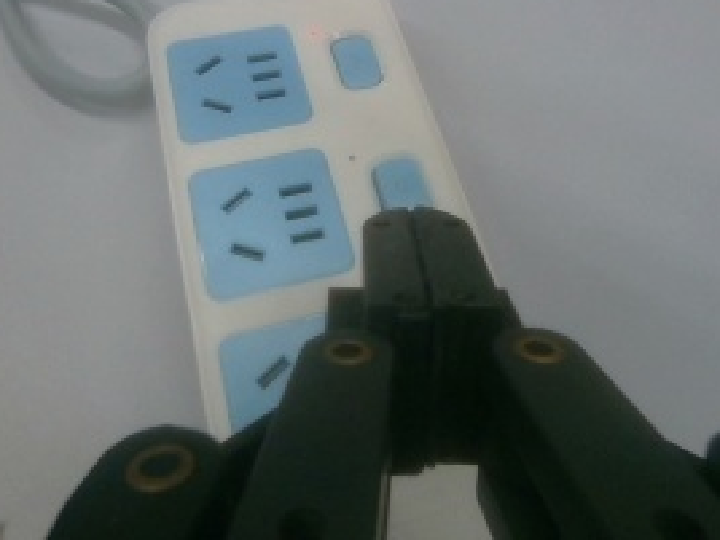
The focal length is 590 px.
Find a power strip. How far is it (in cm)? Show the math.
Location: (302, 141)
Opposite edges: (175, 225), (456, 178)
Size in the image = √((456 − 175)² + (225 − 178)²) = 285 px
Actual size ≈ 7.0 cm
Depth = focal length × actual size / size in the image = 590 × 7.0 / 285 = 14.5 cm
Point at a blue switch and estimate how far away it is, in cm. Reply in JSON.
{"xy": [353, 52], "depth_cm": 16.2}
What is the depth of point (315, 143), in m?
0.148
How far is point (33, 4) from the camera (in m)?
0.198
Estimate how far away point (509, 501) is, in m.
0.069
